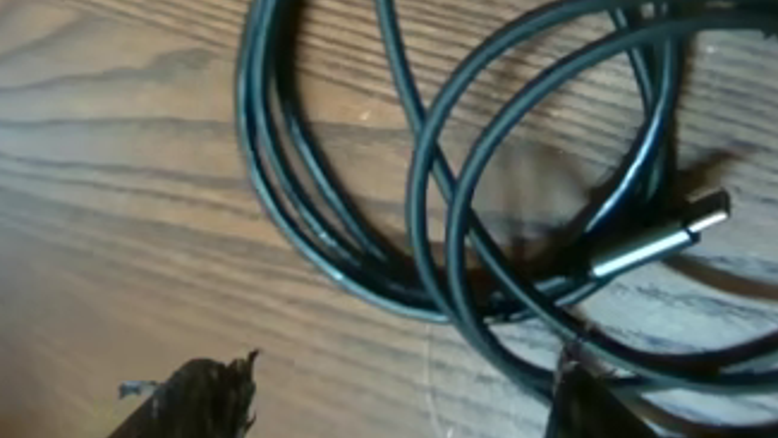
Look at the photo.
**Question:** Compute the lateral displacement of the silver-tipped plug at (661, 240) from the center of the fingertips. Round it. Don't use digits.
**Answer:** Two inches to the right

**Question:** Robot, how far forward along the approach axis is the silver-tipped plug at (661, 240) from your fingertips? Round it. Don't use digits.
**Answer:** Two inches

